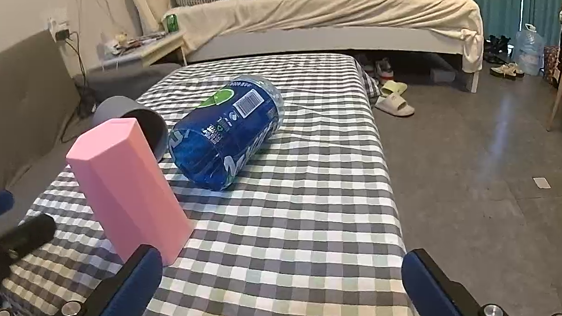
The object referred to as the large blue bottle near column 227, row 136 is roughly 0.12 m long.
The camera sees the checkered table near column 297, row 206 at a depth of 0.22 m.
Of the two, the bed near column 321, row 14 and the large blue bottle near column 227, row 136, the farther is the bed.
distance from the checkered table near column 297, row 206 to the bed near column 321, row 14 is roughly 1.51 m
